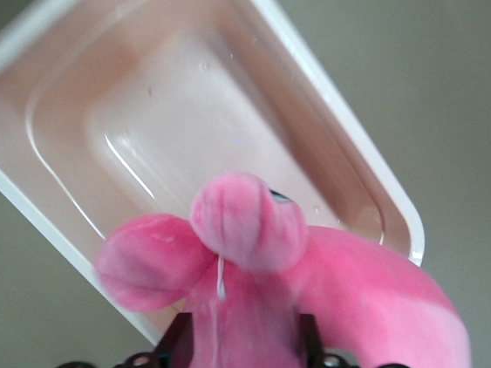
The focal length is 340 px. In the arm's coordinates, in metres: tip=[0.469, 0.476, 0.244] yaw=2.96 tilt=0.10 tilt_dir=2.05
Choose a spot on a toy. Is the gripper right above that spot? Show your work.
Toy: pixel (252, 289)
Spot straight below the gripper: (248, 333)
Error right in the picture ≈ 0.002 m
Error up in the picture ≈ 0.021 m
Picture right, in the arm's axes = (cos(yaw), sin(yaw)) = (cos(2.96), sin(2.96)) = (-0.984, 0.181)
Picture up, in the arm's axes = (-sin(yaw), cos(yaw)) = (-0.181, -0.984)
Move = error right × picture right + error up × picture up = 0.002 × (-0.984, 0.181) + 0.021 × (-0.181, -0.984) = (-0.006, -0.020) m
Target = tip + move = (0.469, 0.476) + (-0.006, -0.020) = (0.463, 0.456) m
Length of the move = √((-0.006)² + (-0.020)²) = 0.021 m
Lined up (within 0.02 m)? 0.021 ≥ 0.02, so no
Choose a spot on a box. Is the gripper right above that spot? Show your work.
Box: pixel (95, 114)
Spot straight below the gripper: (248, 333)
Error right in the picture ≈ -0.162 m
Error up in the picture ≈ 0.124 m
Picture right, in the arm's axes = (cos(yaw), sin(yaw)) = (cos(2.96), sin(2.96)) = (-0.984, 0.181)
Picture up, in the arm's axes = (-sin(yaw), cos(yaw)) = (-0.181, -0.984)
Move = error right × picture right + error up × picture up = -0.162 × (-0.984, 0.181) + 0.124 × (-0.181, -0.984) = (0.137, -0.151) m
Target = tip + move = (0.469, 0.476) + (0.137, -0.151) = (0.606, 0.325) m
Length of the move = √(0.137² + (-0.151)²) = 0.204 m
Lined up (within 0.02 m)? 0.204 ≥ 0.02, so no
